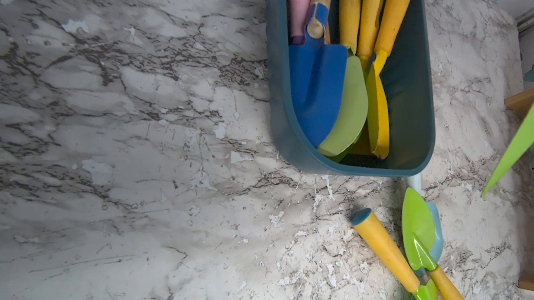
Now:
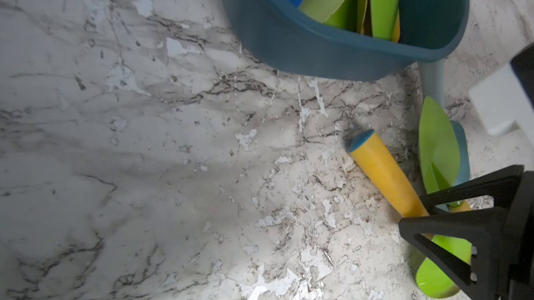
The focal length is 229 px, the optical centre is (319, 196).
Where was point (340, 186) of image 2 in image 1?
[341, 253]
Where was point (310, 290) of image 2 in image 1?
out of view
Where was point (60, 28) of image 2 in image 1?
[169, 150]
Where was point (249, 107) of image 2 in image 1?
[280, 195]
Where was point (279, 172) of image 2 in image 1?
[297, 243]
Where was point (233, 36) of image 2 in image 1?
[274, 147]
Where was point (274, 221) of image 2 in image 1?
[291, 281]
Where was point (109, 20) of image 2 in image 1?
[198, 142]
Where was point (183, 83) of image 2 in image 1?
[238, 180]
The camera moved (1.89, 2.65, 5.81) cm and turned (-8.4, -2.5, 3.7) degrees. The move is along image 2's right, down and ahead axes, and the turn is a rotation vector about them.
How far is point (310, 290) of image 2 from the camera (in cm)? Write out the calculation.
Same point in image 1: out of view, so can't triangulate
Depth by eye ≈ 17.8 cm
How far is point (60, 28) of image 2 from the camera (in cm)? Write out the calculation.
Same point in image 1: (169, 150)
Lens distortion: small, but non-square pixels can throw off triangulation
Depth by eye ≈ 11.2 cm
